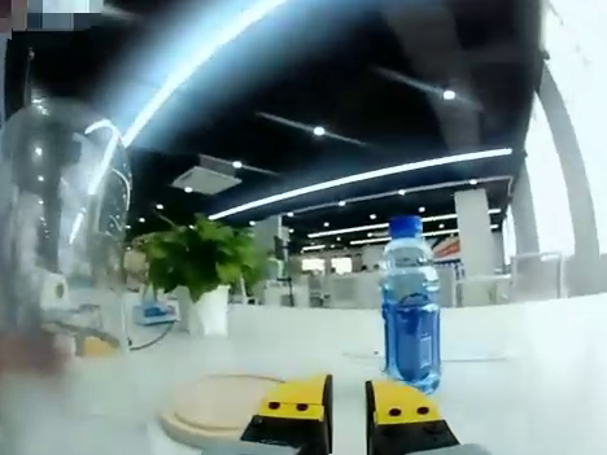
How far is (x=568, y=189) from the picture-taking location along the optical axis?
5.166 feet

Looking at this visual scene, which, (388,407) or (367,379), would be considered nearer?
(388,407)

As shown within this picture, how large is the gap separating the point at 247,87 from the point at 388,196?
10.860 ft

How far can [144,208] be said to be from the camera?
5140mm

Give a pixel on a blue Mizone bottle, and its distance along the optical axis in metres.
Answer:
[411, 324], 0.253 metres

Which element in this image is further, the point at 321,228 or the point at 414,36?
the point at 321,228

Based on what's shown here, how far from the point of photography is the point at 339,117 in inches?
122.02

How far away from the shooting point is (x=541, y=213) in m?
2.549

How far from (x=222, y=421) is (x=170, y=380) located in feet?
0.579

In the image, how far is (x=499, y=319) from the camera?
0.560 meters

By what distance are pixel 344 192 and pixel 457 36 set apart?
3367 millimetres

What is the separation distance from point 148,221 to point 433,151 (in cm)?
532.8

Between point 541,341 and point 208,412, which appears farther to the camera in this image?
point 541,341

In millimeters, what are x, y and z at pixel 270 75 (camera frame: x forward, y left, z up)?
(2518, 396, 1558)

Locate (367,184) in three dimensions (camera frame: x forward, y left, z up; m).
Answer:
(4.613, -1.094, 0.748)

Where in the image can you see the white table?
(599,379)

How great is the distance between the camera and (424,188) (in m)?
4.597

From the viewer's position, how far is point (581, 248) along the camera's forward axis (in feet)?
4.351

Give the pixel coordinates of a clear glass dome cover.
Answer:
(44, 265)

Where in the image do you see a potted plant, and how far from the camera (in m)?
(200,265), 0.635 m

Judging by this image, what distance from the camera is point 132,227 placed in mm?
4877
